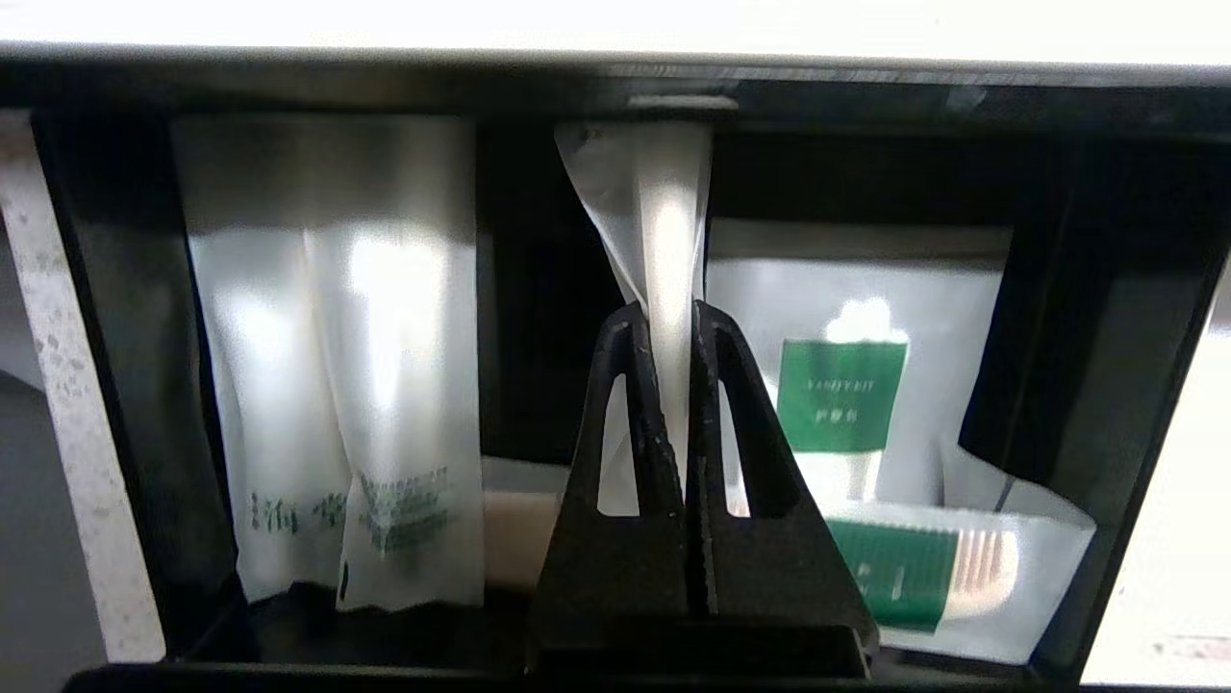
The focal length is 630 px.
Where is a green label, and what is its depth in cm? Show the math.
Location: (840, 378)
Edge pixels: (840, 452), (843, 344)
Apparent size = √((843 - 840)² + (452 - 344)²) = 108 px
True size ≈ 2.6 cm
Depth = focal length · true size / apparent size = 630 · 2.6 / 108 = 15.2 cm
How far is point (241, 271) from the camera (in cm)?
13.5
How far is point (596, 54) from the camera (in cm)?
8.3
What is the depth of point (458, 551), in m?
0.151
